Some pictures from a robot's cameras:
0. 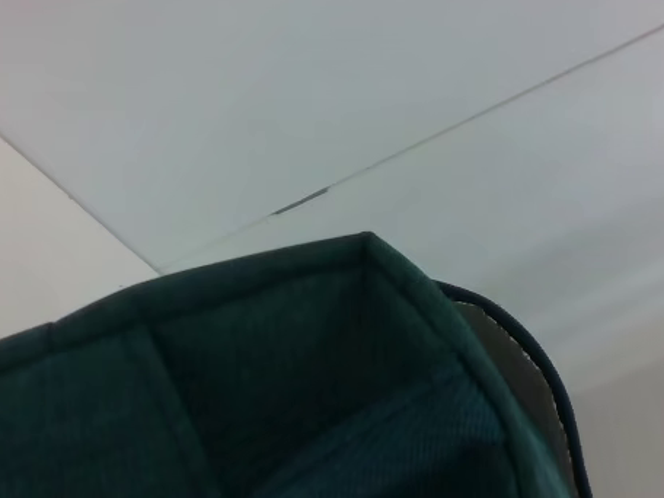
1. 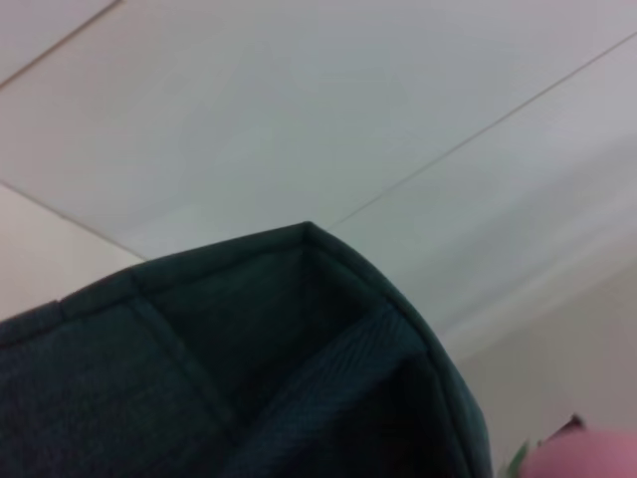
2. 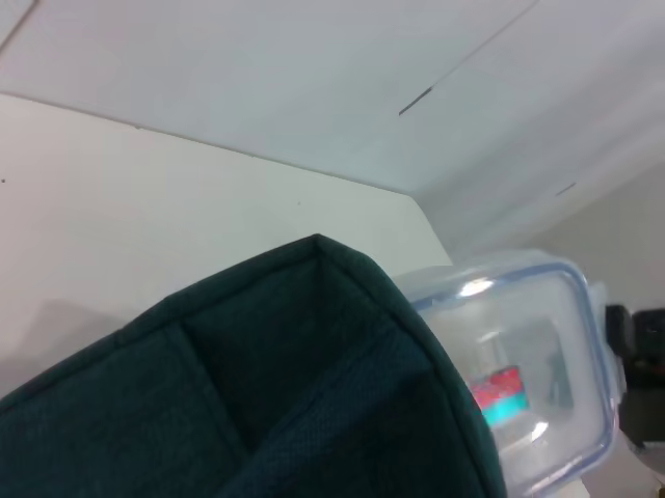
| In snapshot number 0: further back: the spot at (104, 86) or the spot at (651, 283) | the spot at (651, 283) |
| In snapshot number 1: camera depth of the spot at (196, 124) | 45 cm |
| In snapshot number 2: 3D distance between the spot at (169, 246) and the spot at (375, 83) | 25 cm |
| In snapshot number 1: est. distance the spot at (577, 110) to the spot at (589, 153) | 15 cm |
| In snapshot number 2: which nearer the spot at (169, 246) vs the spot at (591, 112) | the spot at (169, 246) |
